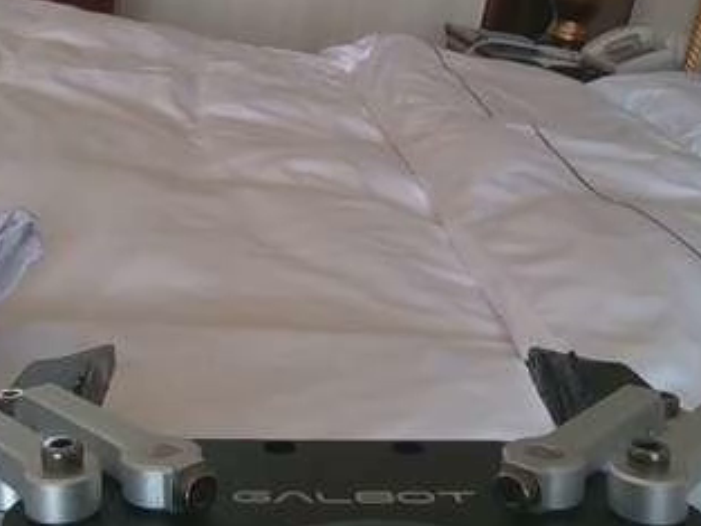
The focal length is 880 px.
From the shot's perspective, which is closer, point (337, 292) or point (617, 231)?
point (337, 292)

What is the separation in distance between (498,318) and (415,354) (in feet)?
0.423

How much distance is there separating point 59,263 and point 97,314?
0.279 ft

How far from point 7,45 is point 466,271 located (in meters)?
0.862

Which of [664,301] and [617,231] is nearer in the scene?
[664,301]

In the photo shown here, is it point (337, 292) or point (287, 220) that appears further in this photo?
point (287, 220)

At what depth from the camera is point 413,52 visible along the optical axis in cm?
157.3

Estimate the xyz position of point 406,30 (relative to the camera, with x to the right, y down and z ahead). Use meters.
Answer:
(0.247, -1.030, 3.824)

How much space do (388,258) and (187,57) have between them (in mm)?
848

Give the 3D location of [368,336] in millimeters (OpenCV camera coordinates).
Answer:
(12, 54, 672)

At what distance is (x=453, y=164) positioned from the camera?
3.416 ft

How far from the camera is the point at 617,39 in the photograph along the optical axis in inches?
91.11

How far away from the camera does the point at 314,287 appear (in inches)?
29.38

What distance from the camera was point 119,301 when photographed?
26.37 inches

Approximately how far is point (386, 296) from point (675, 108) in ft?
3.764

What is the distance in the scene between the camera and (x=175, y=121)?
3.731 ft

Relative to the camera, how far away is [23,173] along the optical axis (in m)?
0.836

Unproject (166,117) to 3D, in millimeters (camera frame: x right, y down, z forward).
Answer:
(-247, -195, 1151)

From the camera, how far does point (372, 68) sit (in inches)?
63.67

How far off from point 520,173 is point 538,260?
0.226m

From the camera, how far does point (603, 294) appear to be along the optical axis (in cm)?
72.5
